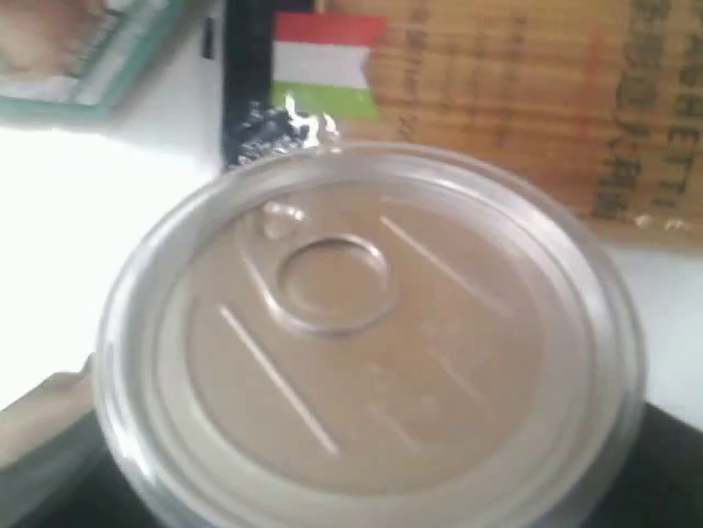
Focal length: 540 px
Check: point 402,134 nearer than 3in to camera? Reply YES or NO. NO
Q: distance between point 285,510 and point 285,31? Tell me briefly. Taking depth into account, point 285,510 and point 285,31 are 5.6in apart.
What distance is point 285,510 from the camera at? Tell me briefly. In camera coordinates, point 285,510 has a depth of 2.4in.
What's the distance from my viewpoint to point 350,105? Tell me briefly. Point 350,105 is at a depth of 6.5in.
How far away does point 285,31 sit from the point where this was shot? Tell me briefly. From the viewpoint of this photo, point 285,31 is 6.6in away.
